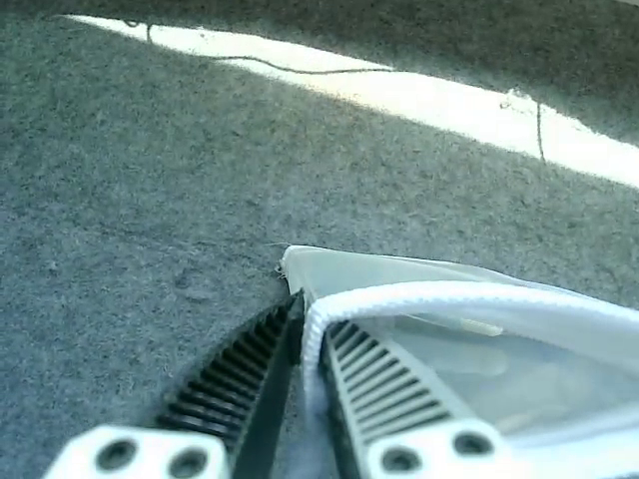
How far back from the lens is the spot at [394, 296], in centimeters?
10.9 centimeters.
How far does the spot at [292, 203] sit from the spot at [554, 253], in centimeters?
19.1 centimeters.
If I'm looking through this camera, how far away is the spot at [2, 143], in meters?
0.320 meters.
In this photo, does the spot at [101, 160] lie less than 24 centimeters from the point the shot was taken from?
No.
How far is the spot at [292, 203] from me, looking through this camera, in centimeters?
32.1 centimeters.
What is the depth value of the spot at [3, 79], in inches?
13.1 inches.
